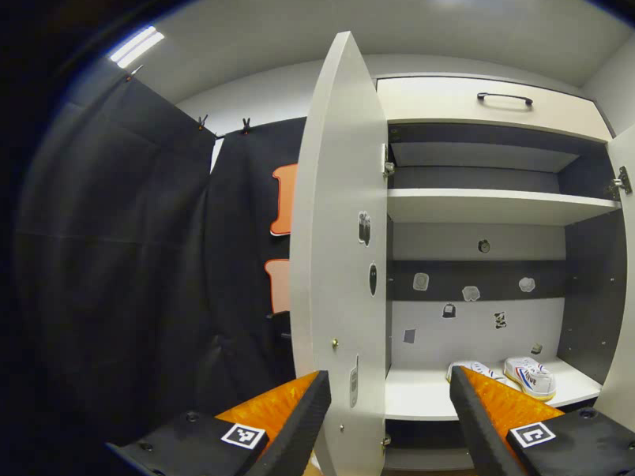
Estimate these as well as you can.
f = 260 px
camera depth of point <307, 388> (inches): 4.7
point <360, 252> camera range (inches): 10.7
point <584, 233> depth estimate (inches): 15.2
est. distance point <584, 233> to point <279, 362> (inches): 50.7
depth of point <279, 362> (inches): 40.4
point <230, 327> depth estimate (inches): 42.8
